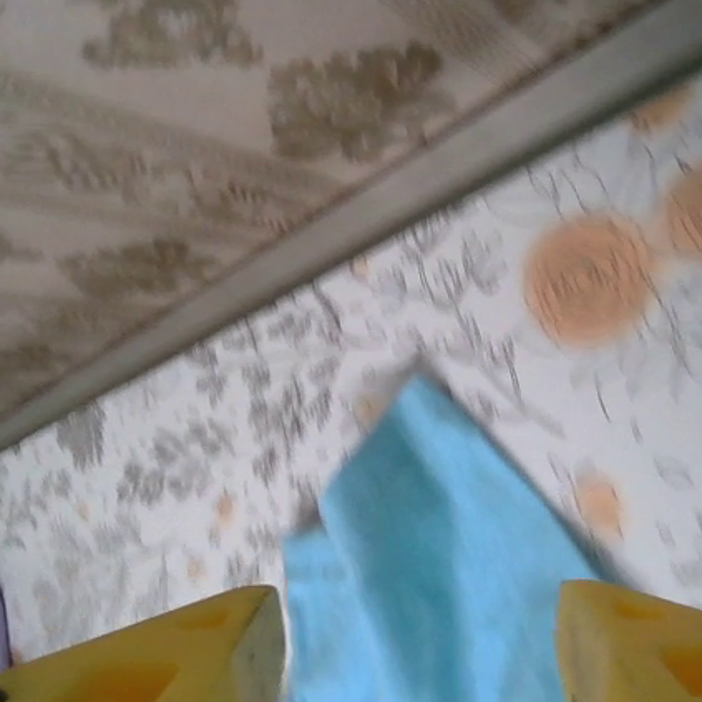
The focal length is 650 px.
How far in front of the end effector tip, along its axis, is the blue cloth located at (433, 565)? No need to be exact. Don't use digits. ten centimetres
